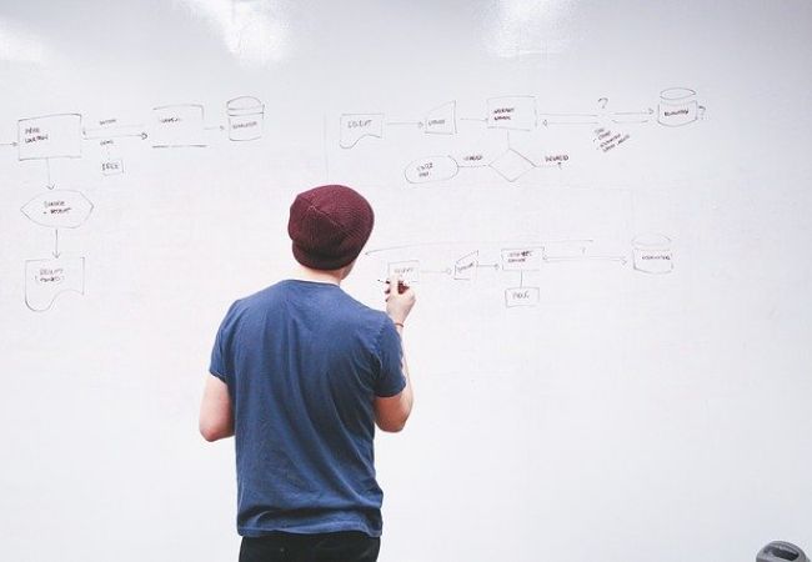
Input: Tell me how wide the knit hat is.
Output: It's about 23cm across.
Input: Okay, and how long is the blue t-shirt?
Output: It comes to about 67cm.
Input: What's the range from the camera to the knit hat?
Output: Estimated at 237cm.
Input: will need to grip the blue t-shirt, how wide is it
Output: Something like 46cm.
